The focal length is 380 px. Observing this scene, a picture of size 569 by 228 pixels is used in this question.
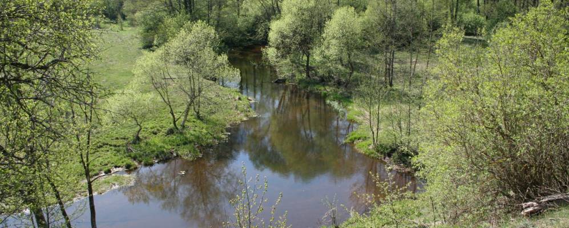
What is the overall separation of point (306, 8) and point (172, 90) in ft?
75.9

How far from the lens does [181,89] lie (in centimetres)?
3238

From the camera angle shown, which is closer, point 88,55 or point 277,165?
point 88,55

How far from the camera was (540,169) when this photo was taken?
12.6 meters

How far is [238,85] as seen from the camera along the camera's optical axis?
160 feet

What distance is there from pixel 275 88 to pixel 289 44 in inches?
231

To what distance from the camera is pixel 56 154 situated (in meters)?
12.7

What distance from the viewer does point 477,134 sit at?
1368 centimetres

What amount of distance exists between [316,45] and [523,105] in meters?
37.2

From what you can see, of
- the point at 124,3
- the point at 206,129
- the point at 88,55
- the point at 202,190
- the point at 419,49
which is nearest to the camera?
the point at 88,55

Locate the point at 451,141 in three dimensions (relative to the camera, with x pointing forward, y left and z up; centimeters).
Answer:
(1516, -660, -107)

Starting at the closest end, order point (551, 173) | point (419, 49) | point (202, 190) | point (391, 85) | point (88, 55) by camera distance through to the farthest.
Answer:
point (88, 55) → point (551, 173) → point (202, 190) → point (391, 85) → point (419, 49)

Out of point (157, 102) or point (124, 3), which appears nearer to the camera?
point (157, 102)

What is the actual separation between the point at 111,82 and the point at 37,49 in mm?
32888

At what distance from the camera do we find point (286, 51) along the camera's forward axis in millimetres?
49719

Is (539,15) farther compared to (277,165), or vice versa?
(277,165)

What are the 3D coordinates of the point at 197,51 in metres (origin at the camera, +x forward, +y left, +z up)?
(32.09, 7.32, 5.29)

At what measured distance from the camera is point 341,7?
180 feet

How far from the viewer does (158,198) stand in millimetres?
24703

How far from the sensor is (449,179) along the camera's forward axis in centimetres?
1416

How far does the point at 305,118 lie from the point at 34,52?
31.0 m

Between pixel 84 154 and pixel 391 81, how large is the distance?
114 feet

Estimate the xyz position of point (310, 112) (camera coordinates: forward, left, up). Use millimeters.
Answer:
(40938, -2809, 214)
